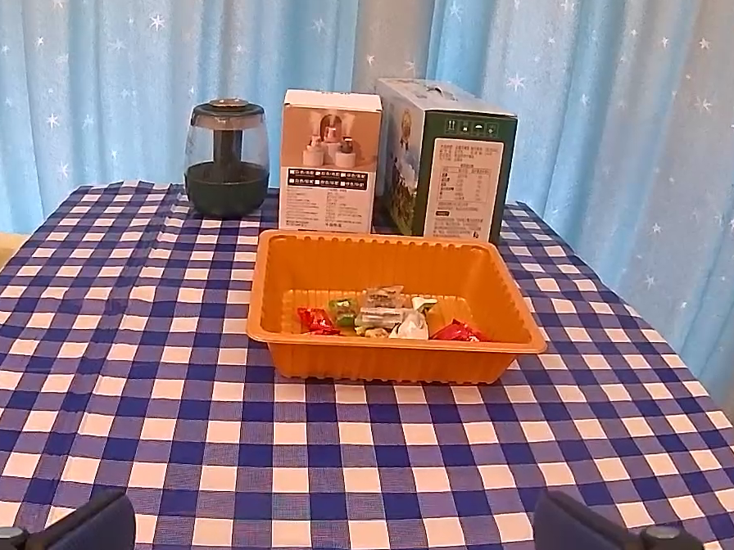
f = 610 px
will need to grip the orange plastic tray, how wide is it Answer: 0.275 m
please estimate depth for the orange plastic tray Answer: 0.697 m
